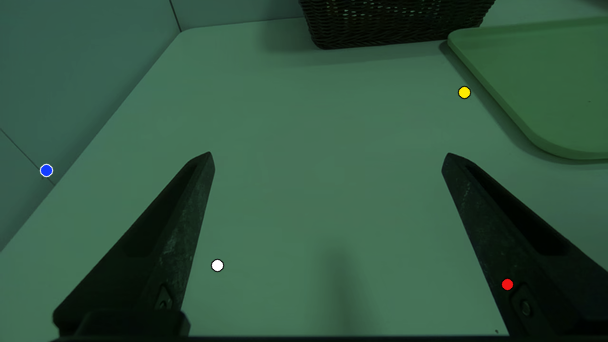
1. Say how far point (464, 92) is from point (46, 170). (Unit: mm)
436 millimetres.
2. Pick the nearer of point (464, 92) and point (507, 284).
Point (507, 284).
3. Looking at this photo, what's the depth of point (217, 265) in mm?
210 millimetres.
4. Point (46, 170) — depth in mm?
302 millimetres.
